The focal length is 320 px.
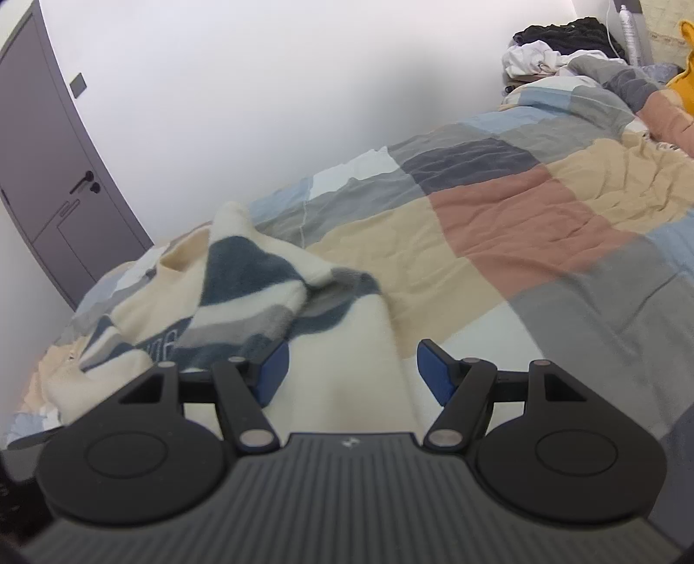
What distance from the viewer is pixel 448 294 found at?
269 mm

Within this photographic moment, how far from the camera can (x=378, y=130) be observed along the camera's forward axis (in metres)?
1.057

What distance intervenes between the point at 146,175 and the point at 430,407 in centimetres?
131.4

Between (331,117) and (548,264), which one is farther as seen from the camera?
(331,117)

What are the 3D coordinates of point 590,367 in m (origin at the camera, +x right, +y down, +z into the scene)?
(0.157, 0.064, 0.160)

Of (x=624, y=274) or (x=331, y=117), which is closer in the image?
(x=624, y=274)

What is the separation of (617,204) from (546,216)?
10.1 centimetres

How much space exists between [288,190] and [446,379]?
61.7 cm

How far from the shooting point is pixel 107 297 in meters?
0.664

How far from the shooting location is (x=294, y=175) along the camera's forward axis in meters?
1.127

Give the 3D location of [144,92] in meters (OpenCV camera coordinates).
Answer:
(-0.764, -0.657, 0.883)

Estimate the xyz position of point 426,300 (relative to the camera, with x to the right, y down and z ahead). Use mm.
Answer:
(67, 27, 275)

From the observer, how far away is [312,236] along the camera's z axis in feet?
1.456

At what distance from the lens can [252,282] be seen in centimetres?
33.8

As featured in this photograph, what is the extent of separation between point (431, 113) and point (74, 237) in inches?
67.51

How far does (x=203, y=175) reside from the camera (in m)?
1.096

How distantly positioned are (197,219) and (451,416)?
1318 millimetres

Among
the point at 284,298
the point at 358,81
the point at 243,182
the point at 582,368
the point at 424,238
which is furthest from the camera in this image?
the point at 243,182

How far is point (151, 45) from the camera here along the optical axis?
78.5cm

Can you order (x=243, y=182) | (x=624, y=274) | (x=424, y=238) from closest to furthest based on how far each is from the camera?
(x=624, y=274) → (x=424, y=238) → (x=243, y=182)

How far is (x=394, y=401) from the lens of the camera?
0.666ft

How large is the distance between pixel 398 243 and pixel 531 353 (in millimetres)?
204
